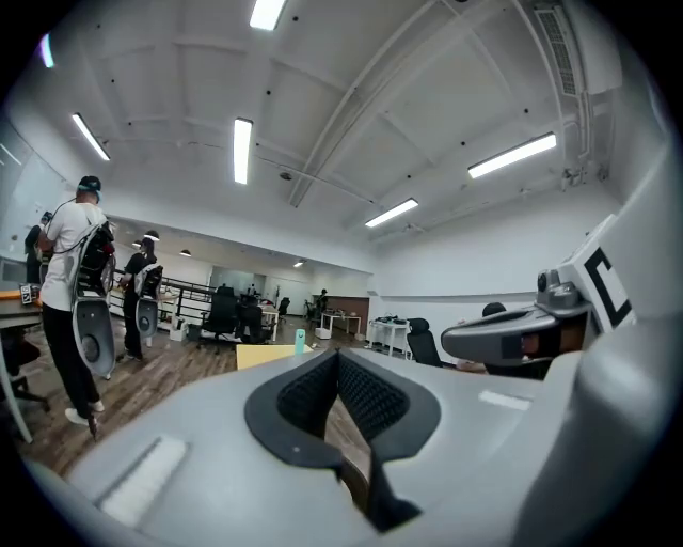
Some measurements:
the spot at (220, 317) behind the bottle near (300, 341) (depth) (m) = 1.60
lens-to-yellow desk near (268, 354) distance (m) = 1.08
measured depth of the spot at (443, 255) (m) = 3.34
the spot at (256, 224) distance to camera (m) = 3.44
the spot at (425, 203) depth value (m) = 3.07
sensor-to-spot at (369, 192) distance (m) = 3.28
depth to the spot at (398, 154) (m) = 2.22
